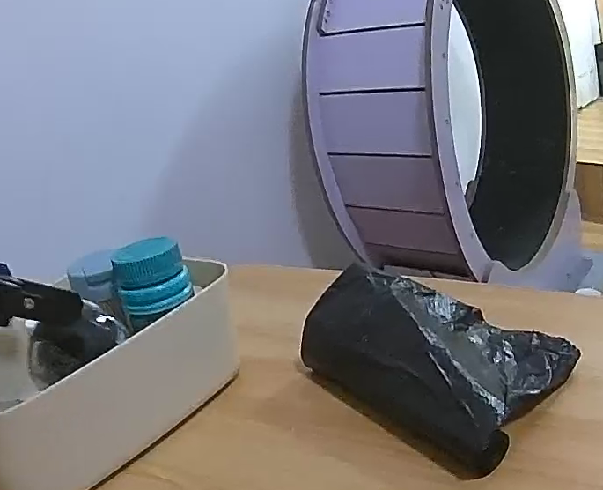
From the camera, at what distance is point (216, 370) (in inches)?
15.47

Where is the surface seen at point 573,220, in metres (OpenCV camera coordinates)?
(0.729, -0.086, 1.651)

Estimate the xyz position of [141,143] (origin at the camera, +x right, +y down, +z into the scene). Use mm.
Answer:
(-266, -177, 1088)

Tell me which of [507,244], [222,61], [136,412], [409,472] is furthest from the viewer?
[507,244]

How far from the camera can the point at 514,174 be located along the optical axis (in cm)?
168.6

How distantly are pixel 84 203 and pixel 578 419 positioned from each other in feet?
2.843

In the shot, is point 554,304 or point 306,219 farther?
point 306,219

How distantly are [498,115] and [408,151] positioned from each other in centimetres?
74.4

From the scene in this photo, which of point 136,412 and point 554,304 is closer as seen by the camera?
point 136,412

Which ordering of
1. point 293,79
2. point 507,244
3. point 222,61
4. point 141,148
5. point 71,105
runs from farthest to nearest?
point 507,244 → point 293,79 → point 222,61 → point 141,148 → point 71,105

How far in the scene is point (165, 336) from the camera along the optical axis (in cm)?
34.9

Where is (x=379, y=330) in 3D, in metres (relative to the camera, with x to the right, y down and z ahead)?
(0.044, 0.046, 0.364)

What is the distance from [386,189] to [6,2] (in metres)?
0.715

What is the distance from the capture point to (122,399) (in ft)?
1.075

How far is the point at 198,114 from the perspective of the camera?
1.176 meters

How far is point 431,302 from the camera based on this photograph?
1.258ft

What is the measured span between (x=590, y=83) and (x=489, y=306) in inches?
111.74

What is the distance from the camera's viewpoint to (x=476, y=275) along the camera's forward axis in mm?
1211

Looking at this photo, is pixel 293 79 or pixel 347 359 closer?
pixel 347 359

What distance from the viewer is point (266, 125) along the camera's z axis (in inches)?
51.45

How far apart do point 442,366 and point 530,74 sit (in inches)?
59.73

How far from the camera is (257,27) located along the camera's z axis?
49.93 inches

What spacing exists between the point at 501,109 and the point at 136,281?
60.64 inches
